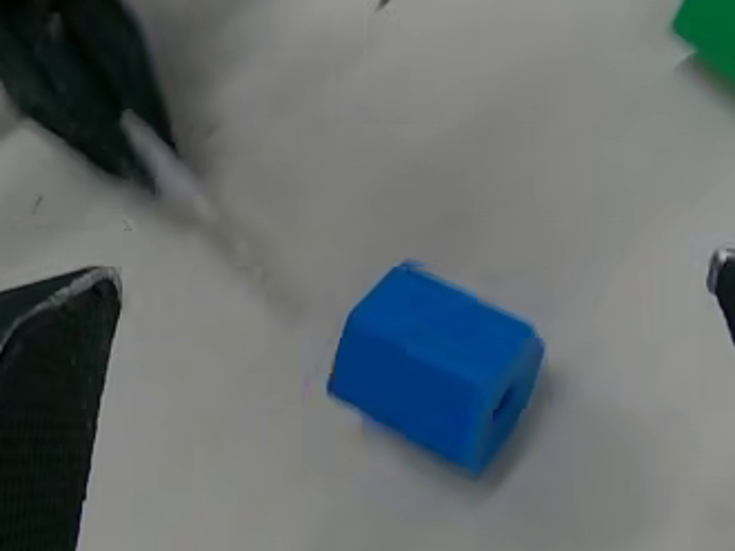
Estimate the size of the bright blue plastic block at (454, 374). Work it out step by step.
Real size ≈ 3.8 cm
Opposite edges: (348, 318), (523, 410)
Apparent size = √((523 - 348)² + (410 - 318)²) = 198 px
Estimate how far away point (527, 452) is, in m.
0.17
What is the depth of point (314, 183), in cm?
21.6
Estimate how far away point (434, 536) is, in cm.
16.2
